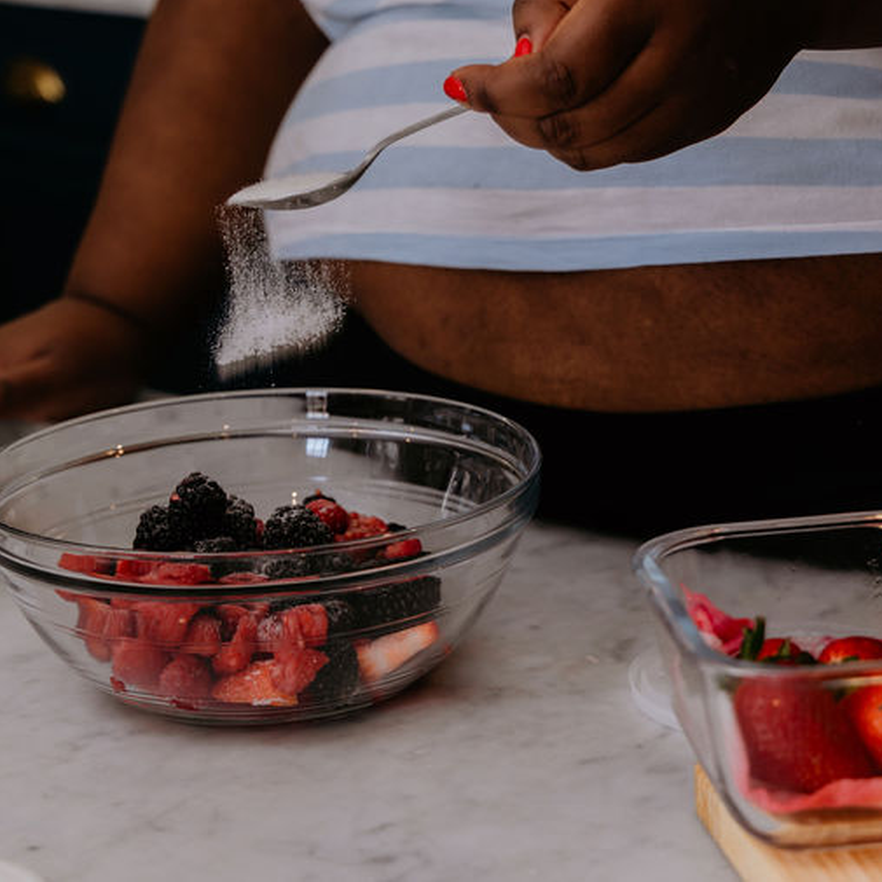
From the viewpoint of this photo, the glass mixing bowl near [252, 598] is 40.0 inches away.
